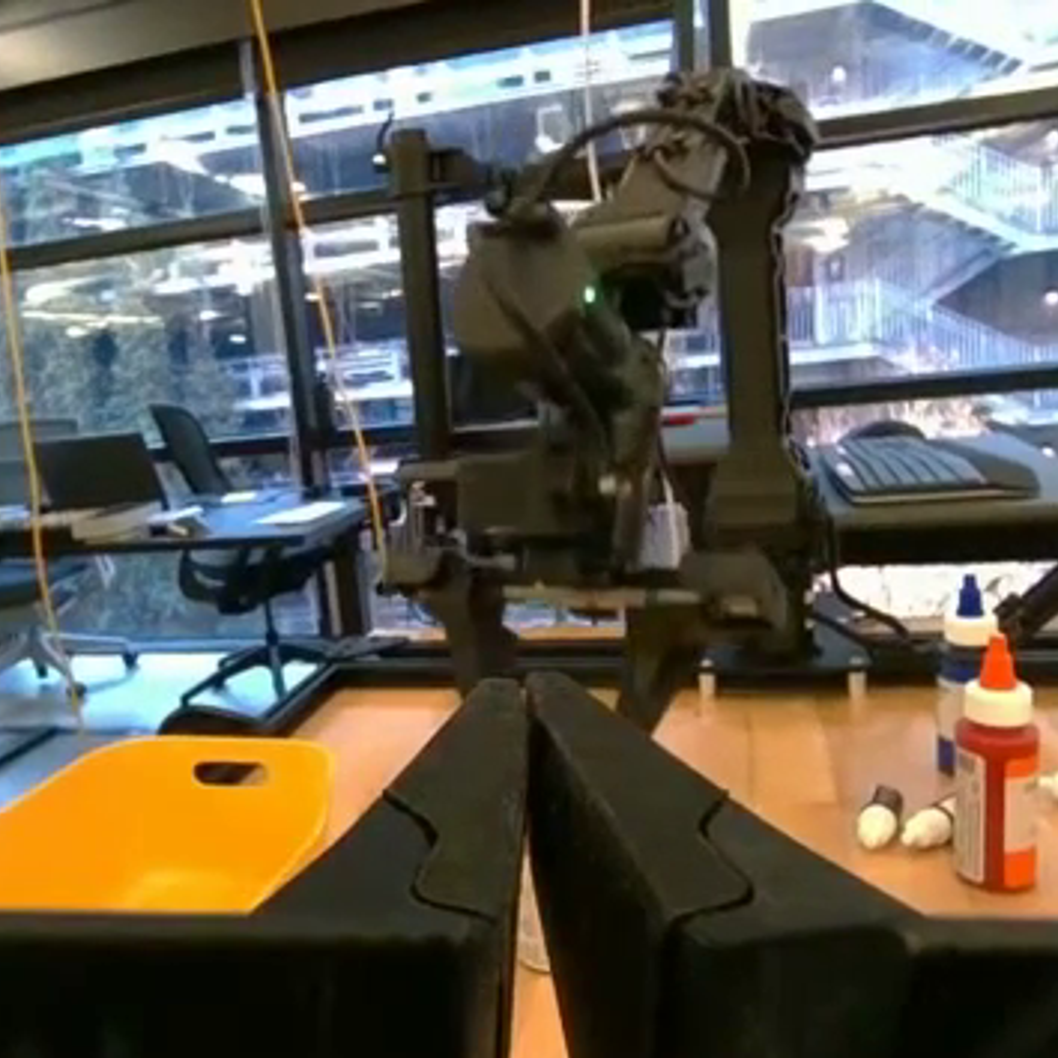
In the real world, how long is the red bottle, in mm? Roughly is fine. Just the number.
117
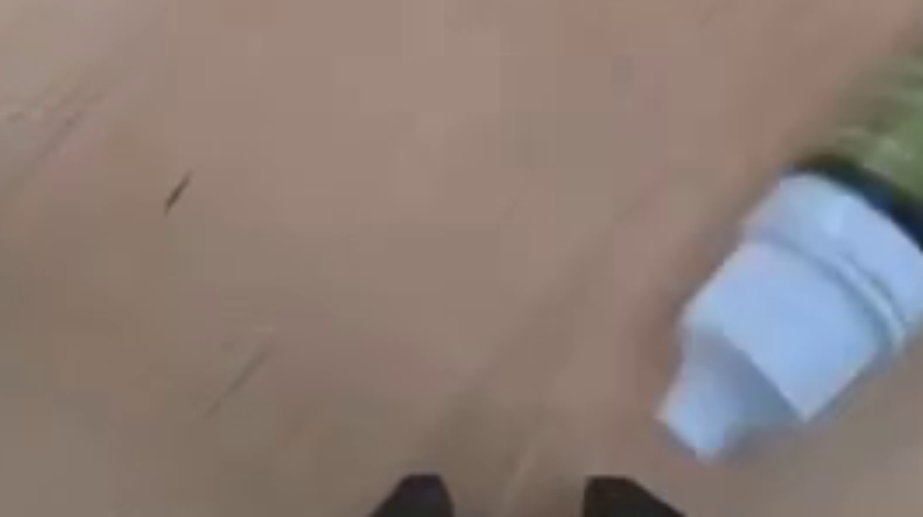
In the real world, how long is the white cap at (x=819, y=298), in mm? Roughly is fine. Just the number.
26
